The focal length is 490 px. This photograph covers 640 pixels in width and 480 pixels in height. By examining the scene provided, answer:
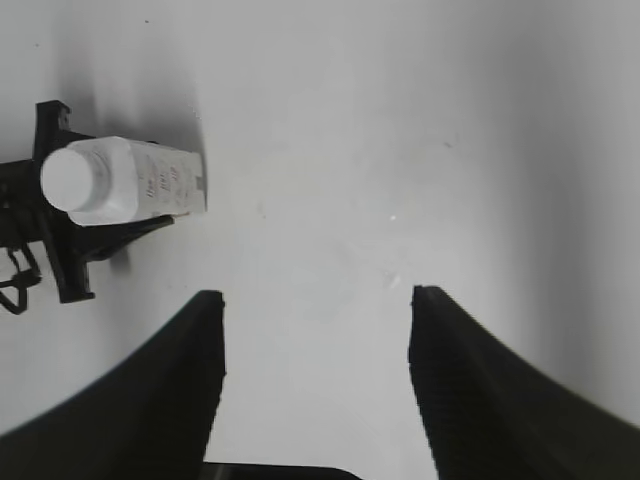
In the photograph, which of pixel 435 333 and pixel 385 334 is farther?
pixel 385 334

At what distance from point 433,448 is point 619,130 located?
0.30 metres

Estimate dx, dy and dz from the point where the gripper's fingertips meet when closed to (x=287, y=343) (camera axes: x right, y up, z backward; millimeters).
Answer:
(-27, -73, -277)

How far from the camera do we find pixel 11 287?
17.49 inches

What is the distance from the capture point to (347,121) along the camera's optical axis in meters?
0.37

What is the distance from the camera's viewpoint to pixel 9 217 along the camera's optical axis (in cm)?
36.5

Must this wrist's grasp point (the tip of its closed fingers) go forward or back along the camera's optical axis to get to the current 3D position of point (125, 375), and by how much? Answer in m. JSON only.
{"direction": "back", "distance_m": 0.041}

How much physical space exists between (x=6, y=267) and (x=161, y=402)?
1.483ft

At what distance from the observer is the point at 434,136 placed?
355 mm

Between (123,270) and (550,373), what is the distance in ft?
1.16

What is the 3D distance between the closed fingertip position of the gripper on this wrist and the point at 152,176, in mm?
253

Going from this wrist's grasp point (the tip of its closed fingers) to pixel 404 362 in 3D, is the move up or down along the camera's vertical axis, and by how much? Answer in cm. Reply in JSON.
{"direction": "down", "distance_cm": 8.2}

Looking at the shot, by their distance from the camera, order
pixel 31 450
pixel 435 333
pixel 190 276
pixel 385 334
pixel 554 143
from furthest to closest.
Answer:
pixel 190 276
pixel 385 334
pixel 554 143
pixel 435 333
pixel 31 450

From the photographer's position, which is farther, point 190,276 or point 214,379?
point 190,276

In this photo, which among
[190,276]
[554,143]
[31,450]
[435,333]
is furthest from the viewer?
[190,276]

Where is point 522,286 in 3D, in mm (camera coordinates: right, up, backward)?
(141, -46, -347)

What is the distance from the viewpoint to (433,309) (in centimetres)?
10.4

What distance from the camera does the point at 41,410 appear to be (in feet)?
1.56

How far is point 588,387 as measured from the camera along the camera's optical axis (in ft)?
1.12

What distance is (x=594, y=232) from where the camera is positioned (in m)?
0.33

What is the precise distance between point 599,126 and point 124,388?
13.44 inches

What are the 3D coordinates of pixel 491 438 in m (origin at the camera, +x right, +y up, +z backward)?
(0.025, -0.032, -0.073)

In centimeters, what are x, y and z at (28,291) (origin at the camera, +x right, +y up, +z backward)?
(-27.8, -6.6, -46.8)

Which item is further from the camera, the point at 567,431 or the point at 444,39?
the point at 444,39

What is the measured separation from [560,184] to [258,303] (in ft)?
0.80

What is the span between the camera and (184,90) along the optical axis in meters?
0.41

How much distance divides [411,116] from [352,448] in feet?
0.86
